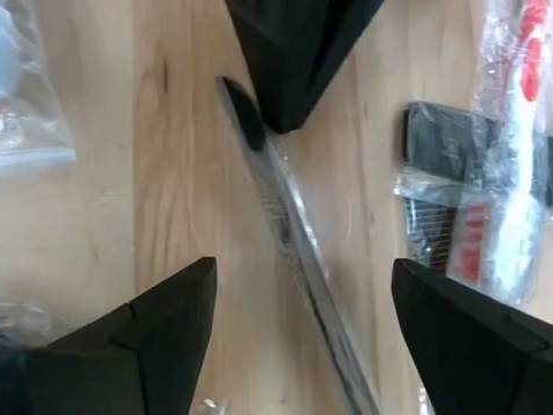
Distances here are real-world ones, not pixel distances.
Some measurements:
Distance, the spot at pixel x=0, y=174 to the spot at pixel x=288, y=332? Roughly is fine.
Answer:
The direct distance between the spot at pixel x=0, y=174 and the spot at pixel x=288, y=332 works out to 4 inches.
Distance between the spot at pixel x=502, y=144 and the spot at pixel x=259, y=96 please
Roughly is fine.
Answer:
As the crow flies, the spot at pixel x=502, y=144 to the spot at pixel x=259, y=96 is 4 inches.
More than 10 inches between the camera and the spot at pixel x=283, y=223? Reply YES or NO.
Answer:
NO
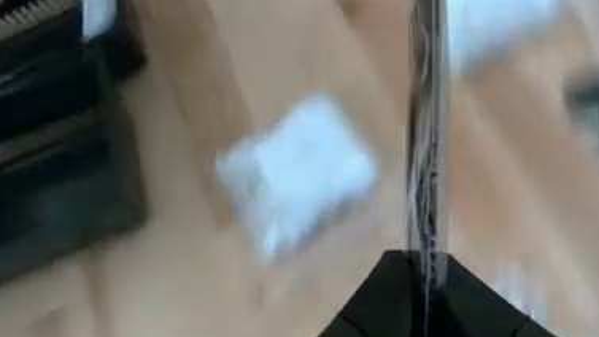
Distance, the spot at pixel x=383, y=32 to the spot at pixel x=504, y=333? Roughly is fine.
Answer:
The direct distance between the spot at pixel x=383, y=32 and the spot at pixel x=504, y=333 works out to 12 inches.
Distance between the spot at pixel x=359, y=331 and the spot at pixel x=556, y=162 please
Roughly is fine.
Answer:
As the crow flies, the spot at pixel x=359, y=331 to the spot at pixel x=556, y=162 is 10 inches.
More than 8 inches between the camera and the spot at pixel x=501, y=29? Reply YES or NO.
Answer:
YES
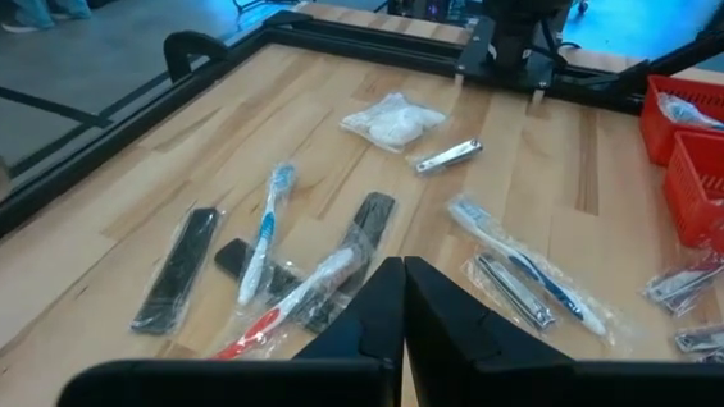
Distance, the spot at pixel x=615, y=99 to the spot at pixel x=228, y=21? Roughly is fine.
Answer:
The direct distance between the spot at pixel x=615, y=99 and the spot at pixel x=228, y=21 works out to 119 inches.
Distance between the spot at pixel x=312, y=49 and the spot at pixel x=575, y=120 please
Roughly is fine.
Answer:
As the crow flies, the spot at pixel x=312, y=49 to the spot at pixel x=575, y=120 is 16 inches.
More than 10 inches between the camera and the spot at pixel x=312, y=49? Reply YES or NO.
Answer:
YES
